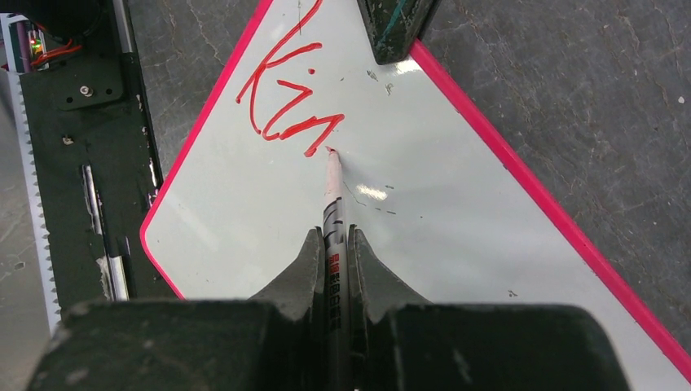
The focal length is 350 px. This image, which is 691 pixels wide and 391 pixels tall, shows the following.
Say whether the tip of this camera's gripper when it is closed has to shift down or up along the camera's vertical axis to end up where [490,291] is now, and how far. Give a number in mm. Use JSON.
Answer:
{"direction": "down", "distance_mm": 29}

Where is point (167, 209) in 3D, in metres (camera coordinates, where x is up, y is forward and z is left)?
(-0.010, 0.279, 0.140)

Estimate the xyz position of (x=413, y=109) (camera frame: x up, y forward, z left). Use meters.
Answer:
(0.038, 0.155, -0.031)

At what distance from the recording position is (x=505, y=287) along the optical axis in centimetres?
16.4

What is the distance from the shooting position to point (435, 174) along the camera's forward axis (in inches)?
6.33

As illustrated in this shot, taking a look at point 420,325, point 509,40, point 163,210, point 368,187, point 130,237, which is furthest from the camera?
point 509,40

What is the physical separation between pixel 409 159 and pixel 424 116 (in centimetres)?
2.1

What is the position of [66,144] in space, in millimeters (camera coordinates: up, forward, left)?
(53, 354, 281)

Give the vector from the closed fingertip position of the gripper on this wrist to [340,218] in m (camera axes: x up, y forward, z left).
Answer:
(0.007, 0.001, 0.000)

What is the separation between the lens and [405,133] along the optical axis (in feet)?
0.53

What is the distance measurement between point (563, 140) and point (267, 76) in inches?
12.81

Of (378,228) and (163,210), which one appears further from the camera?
(163,210)

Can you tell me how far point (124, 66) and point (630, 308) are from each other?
45.1cm

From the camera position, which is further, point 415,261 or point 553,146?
point 553,146

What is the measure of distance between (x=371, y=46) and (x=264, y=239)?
0.14 metres

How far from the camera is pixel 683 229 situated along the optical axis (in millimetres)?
361

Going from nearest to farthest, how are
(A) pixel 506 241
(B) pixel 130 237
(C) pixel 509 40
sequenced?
(A) pixel 506 241 → (B) pixel 130 237 → (C) pixel 509 40

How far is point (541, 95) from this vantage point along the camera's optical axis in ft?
1.22

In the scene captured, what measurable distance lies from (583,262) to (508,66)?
294 millimetres

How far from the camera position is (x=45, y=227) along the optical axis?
350mm

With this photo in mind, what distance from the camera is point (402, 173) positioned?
0.553ft

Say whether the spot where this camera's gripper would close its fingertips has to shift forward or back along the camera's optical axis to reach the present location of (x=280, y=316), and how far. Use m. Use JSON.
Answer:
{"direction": "back", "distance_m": 0.112}

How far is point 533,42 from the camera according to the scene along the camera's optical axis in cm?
37.6

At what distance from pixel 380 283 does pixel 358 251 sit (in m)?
0.03

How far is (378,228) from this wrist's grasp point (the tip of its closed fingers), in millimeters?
42

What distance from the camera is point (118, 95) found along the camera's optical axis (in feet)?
1.17

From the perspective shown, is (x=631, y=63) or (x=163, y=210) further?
(x=631, y=63)
